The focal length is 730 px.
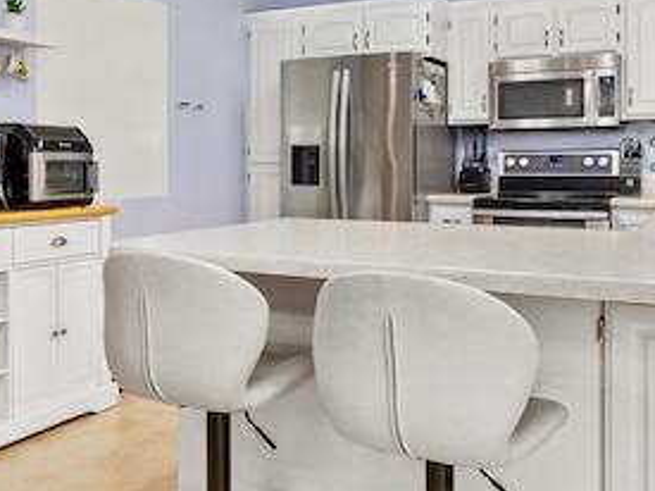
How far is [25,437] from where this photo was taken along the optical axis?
3159mm

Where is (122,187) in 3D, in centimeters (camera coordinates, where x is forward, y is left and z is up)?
(411, 114, 34)

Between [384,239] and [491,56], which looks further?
[491,56]

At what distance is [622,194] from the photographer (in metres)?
4.40

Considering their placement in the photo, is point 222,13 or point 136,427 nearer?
point 136,427

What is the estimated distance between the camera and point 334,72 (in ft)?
14.9

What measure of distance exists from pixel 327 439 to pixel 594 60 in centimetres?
317

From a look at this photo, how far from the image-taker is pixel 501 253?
5.35ft

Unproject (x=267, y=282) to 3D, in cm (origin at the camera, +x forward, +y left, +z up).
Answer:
(200, 16, -9)

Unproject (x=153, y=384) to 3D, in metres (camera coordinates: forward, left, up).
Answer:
(1.56, 0.35, -0.28)

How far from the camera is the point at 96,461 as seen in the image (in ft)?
9.67

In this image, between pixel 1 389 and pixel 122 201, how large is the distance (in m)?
1.34

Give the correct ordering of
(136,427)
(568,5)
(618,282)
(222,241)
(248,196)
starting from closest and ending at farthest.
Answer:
1. (618,282)
2. (222,241)
3. (136,427)
4. (568,5)
5. (248,196)

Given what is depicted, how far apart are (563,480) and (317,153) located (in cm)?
331

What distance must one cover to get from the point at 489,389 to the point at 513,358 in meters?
0.06

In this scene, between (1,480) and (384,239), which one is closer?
(384,239)

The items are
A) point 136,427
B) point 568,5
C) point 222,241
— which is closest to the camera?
point 222,241

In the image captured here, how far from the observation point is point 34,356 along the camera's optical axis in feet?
10.4

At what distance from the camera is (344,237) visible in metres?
2.02

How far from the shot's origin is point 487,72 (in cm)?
454

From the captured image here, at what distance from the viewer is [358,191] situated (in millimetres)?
4498

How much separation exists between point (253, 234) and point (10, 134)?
5.35 ft

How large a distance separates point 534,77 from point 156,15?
2.32m
